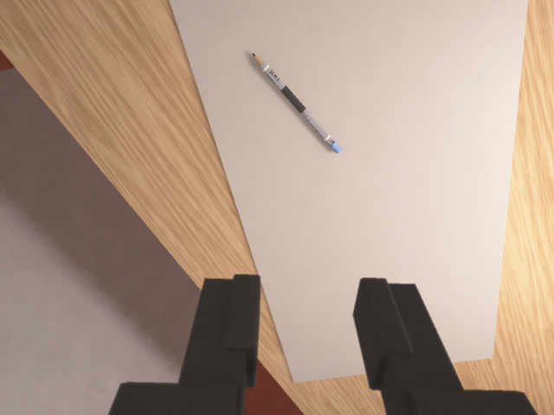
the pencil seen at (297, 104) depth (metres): 0.34
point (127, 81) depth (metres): 0.34
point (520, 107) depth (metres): 0.34
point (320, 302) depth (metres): 0.47
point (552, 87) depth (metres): 0.33
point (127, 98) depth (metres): 0.35
